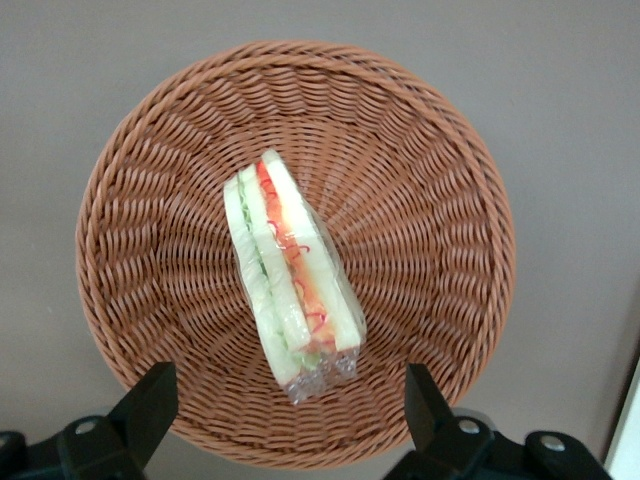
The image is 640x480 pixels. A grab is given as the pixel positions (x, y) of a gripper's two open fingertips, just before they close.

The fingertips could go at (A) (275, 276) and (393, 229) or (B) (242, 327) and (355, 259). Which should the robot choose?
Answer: B

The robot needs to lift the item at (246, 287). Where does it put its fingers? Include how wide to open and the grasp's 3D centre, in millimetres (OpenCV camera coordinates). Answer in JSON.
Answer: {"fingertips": [[238, 328], [357, 253]], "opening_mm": 79, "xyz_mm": [-14, 26, 215]}

